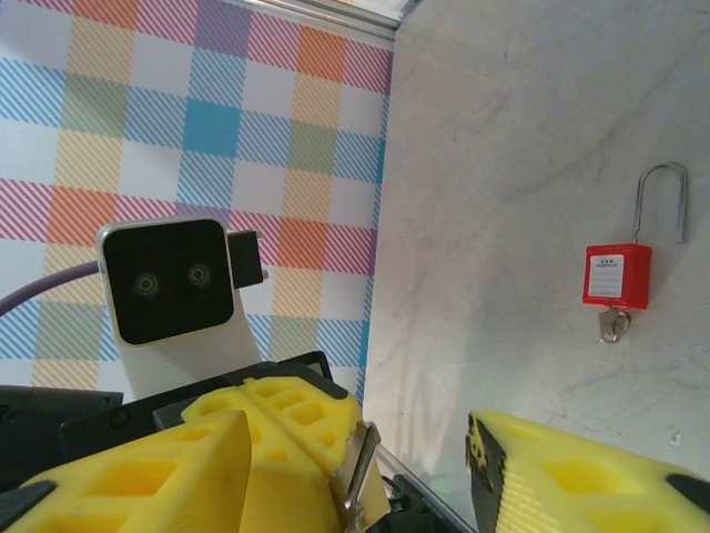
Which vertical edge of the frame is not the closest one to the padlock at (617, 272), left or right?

left

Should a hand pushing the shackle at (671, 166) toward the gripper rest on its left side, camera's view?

no

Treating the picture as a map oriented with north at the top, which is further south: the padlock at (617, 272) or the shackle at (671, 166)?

the padlock

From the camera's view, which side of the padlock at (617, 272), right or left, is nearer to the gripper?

left

